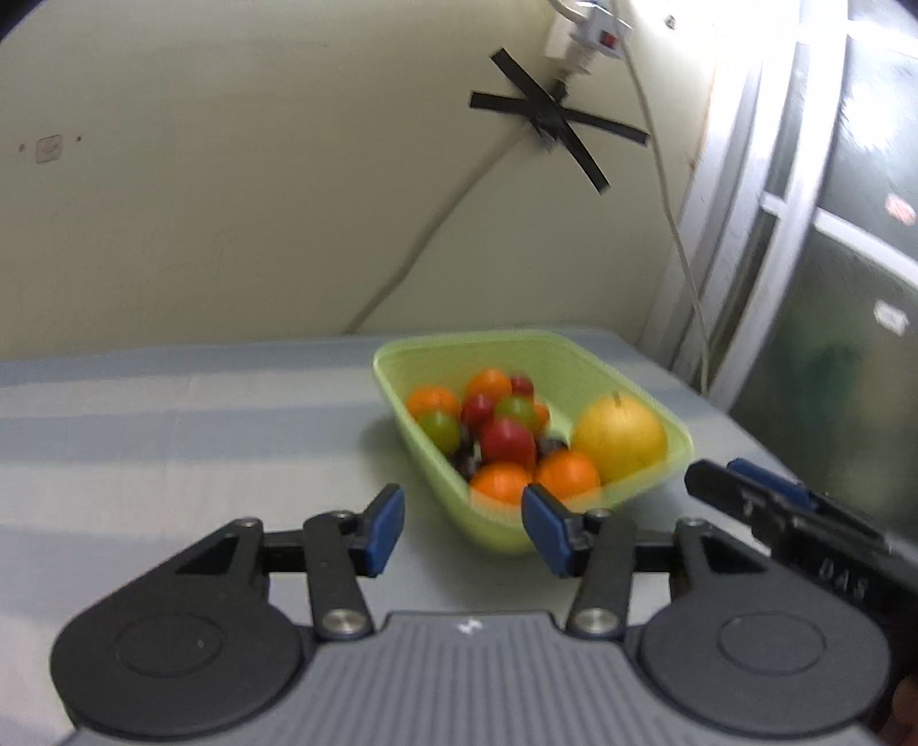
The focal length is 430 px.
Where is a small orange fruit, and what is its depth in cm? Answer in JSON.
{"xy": [425, 400], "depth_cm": 28.3}
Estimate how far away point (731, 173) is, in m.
0.44
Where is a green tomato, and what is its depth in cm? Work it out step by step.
Location: (438, 426)
Opposite edges: (429, 412), (458, 447)
Span in pixels = √((458 − 429)² + (447 − 412)²) = 45 px
Real span ≈ 2.8 cm
Depth = focal length × real span ÷ span in pixels = 430 × 2.8 ÷ 45 = 26.8 cm
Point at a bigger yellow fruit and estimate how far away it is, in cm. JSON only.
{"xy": [619, 434], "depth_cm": 24.4}
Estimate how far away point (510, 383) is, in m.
0.33
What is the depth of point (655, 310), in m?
0.59
